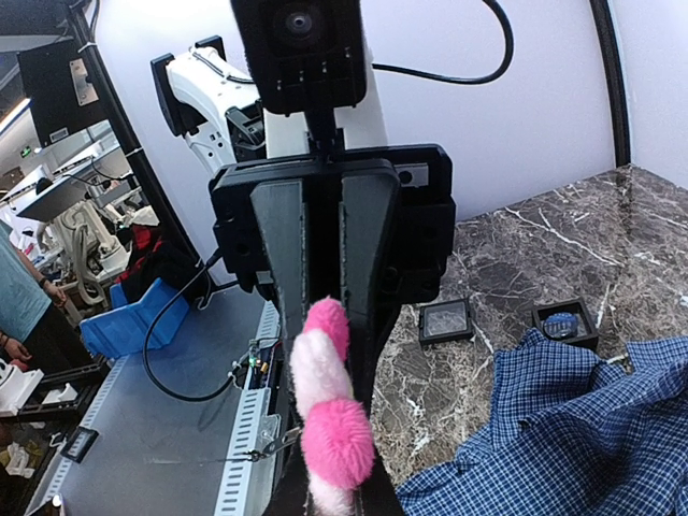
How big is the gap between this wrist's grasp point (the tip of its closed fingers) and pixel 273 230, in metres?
0.07

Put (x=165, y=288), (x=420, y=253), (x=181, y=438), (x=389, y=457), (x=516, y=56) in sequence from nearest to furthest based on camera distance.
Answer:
(x=420, y=253) < (x=389, y=457) < (x=181, y=438) < (x=516, y=56) < (x=165, y=288)

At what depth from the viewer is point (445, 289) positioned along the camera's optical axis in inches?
21.05

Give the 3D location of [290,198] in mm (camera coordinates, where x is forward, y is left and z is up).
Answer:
(124, 15, 21)

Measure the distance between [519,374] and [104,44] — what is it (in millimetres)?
889

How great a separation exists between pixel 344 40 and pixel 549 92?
0.70 metres

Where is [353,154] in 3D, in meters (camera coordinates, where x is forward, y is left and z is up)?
(0.144, -0.007, 0.042)

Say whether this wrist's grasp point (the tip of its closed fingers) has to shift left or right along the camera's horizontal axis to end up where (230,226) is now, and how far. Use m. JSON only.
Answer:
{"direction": "left", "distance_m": 0.044}

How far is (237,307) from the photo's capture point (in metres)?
0.71

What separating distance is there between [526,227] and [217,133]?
52.2cm

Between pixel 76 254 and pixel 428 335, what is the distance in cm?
261.5

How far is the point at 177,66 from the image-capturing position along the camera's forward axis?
14.40 inches

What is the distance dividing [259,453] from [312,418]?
15.36 inches

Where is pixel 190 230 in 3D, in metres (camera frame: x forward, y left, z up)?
(0.759, 0.312, 0.061)

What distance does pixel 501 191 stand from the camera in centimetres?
69.0

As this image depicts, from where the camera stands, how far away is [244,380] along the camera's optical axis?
51.8cm

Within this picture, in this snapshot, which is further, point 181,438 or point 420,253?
point 181,438

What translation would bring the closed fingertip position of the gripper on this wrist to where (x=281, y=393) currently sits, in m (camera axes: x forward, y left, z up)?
(0.377, 0.072, -0.130)

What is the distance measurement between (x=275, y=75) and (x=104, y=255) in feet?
4.44

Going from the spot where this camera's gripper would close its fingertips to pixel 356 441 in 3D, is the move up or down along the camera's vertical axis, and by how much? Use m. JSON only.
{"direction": "up", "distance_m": 0.018}

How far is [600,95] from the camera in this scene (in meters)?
0.59

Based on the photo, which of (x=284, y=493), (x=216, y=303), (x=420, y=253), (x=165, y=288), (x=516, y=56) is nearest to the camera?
(x=284, y=493)

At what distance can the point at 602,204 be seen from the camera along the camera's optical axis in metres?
0.55

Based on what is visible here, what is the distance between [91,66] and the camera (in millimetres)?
564

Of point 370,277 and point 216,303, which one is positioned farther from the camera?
point 216,303

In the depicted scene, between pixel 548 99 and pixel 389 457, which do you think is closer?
pixel 389 457

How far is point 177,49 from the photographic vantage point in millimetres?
581
